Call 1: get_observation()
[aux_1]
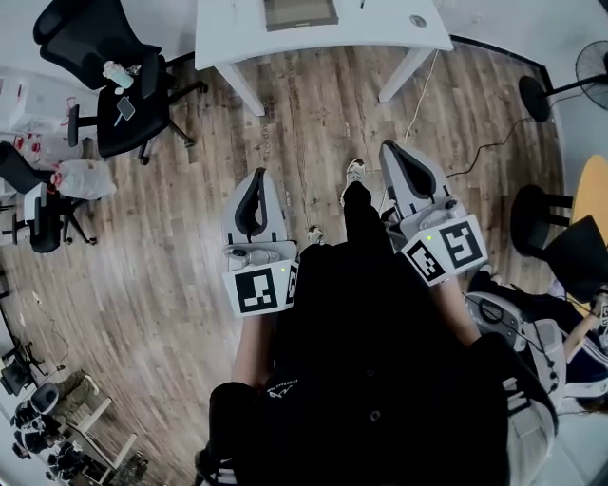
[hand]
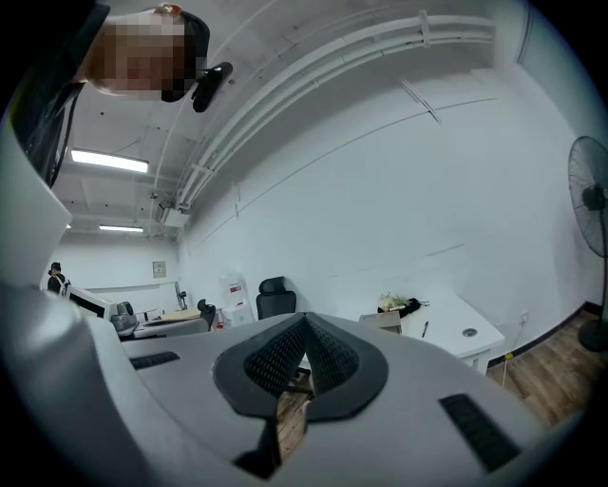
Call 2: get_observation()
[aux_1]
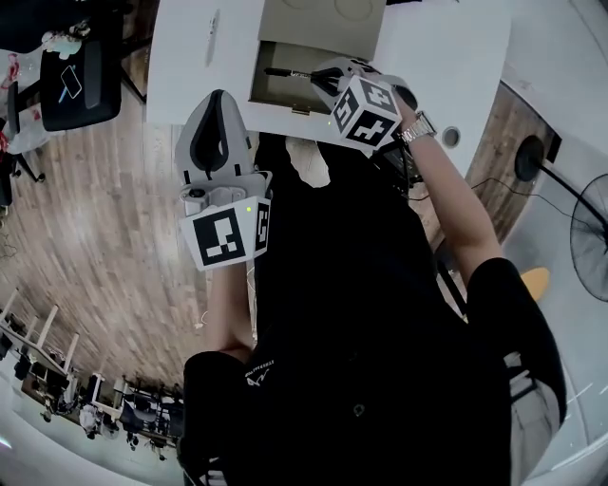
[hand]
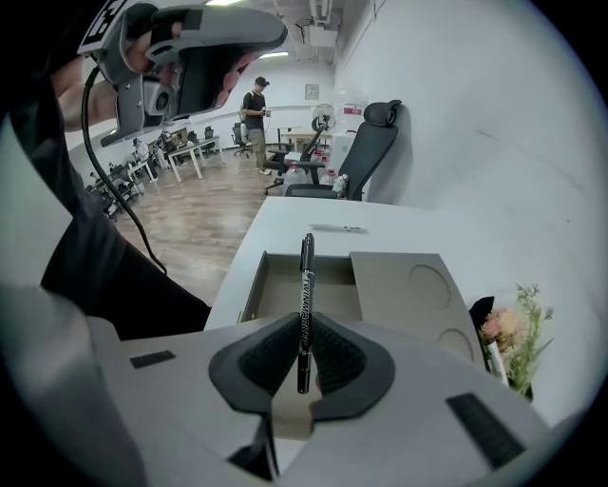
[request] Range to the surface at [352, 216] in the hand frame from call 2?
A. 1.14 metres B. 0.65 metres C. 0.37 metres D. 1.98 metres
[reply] C.
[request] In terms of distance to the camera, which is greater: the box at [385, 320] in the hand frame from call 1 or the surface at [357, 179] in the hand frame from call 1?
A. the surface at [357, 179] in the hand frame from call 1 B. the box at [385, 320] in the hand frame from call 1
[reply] A.
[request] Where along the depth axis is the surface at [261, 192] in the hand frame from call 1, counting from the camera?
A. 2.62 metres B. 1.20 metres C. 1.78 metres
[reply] C.
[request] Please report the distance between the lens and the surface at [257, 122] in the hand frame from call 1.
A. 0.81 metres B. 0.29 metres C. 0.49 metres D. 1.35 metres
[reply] D.
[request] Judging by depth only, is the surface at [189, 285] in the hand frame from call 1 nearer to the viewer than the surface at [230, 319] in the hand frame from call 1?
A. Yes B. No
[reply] B.
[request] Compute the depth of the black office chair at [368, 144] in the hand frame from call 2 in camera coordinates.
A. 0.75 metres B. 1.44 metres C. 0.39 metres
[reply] A.
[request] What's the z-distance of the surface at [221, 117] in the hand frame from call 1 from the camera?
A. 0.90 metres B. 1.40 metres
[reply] B.
